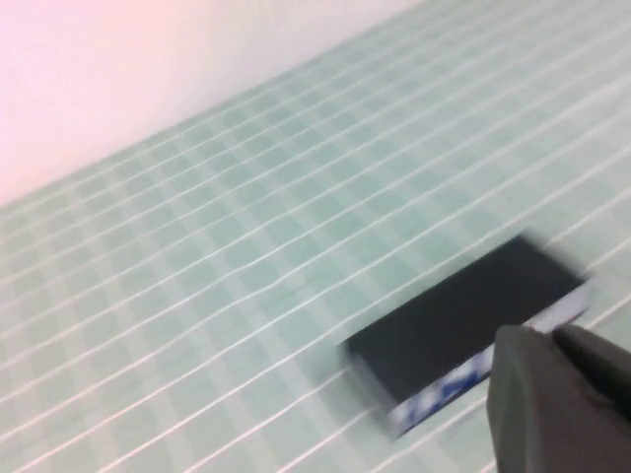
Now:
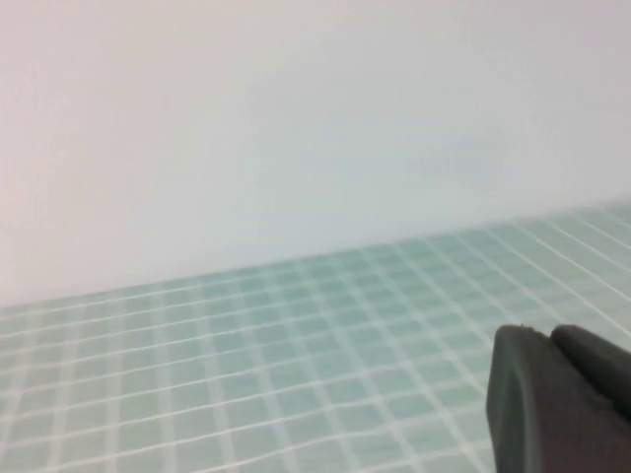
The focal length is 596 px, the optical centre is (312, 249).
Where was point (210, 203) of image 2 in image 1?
[32, 100]
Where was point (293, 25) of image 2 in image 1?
out of view
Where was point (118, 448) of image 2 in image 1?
[15, 382]
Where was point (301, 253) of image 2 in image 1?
[153, 128]
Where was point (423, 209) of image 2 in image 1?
[268, 49]
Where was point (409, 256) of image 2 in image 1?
[266, 104]
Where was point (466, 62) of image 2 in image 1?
out of view
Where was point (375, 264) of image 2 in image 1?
[232, 122]
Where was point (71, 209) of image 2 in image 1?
out of view
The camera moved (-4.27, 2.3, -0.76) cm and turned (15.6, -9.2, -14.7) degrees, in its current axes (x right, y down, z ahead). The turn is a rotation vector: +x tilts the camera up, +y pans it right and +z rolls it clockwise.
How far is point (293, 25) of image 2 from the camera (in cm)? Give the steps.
In image 1: out of view, so can't triangulate
Depth by eye ≈ 67.7 cm
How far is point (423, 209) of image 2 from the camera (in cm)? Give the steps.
In image 1: (268, 49)
Lens distortion: small
Corrected for the turn = (268, 49) rotated by (-15.6, 9.2, 14.7) degrees = (393, 224)
Parallax in x = 393 − 423 = -30 px
Pixels from centre = 393 − 312 = 81 px
Depth = (focal length × move right − pixels from centre × move ahead) / parallax = (596 × (-4.27) − 81 × (-0.76)) / (-30) = (-2544.92 − (-61.56)) / (-30) = -2483.36 / (-30) = 82.8 cm
